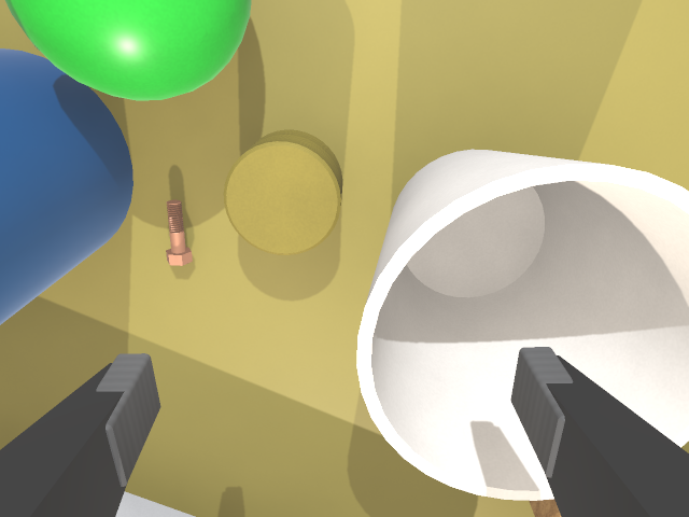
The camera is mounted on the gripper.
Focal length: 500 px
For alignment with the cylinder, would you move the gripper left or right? Left
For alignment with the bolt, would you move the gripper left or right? Left
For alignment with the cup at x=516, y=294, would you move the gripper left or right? Right
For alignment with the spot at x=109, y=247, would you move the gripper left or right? Left
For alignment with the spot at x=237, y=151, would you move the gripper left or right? Left
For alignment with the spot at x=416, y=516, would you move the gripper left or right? Right
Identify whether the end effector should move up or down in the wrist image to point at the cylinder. Up
